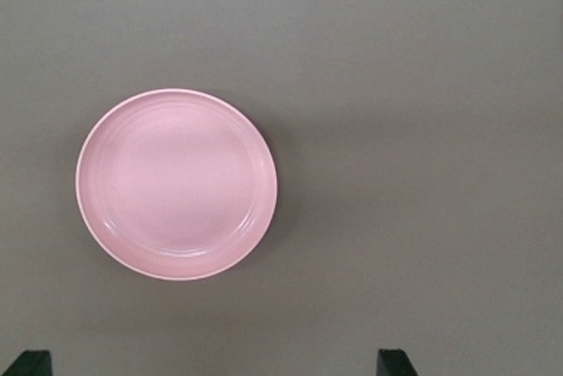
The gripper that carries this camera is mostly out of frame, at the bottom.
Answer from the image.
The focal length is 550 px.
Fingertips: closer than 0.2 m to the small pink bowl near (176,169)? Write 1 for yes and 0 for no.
0
